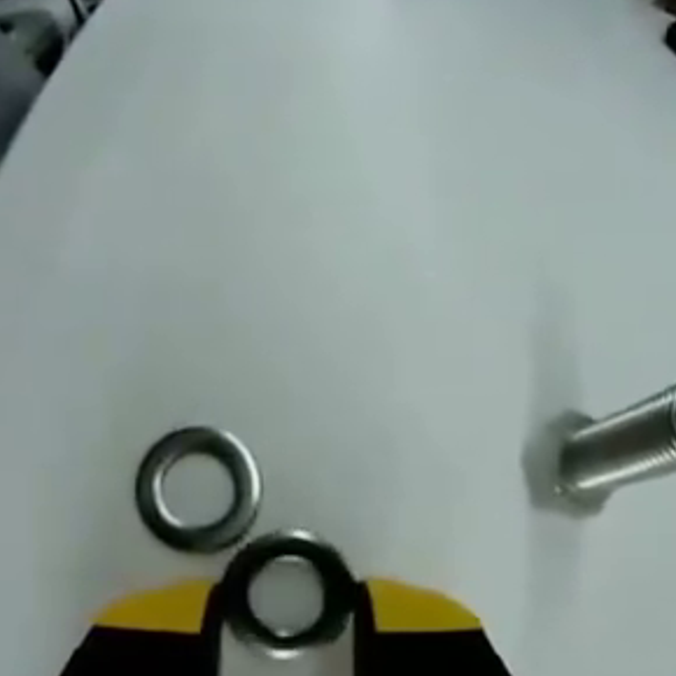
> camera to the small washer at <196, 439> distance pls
Approx. 13.7 centimetres.
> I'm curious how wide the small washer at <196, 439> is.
Approx. 3.5 centimetres.
